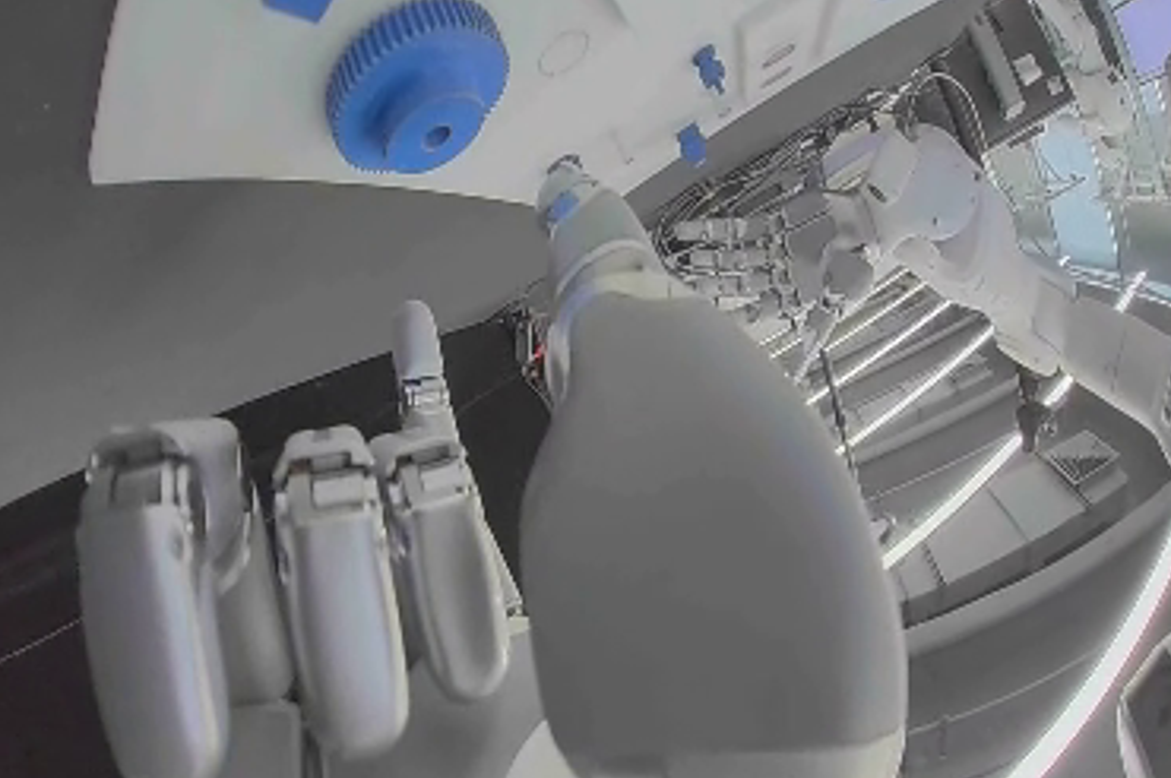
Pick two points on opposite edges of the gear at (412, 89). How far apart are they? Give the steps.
True size ≈ 5.9 cm
Endpoints: (344, 158), (490, 12)
Apparent size = √((490 − 344)² + (158 − 12)²) = 206 px
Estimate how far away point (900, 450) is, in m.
3.64
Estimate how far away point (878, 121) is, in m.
0.50
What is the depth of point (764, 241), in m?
0.38
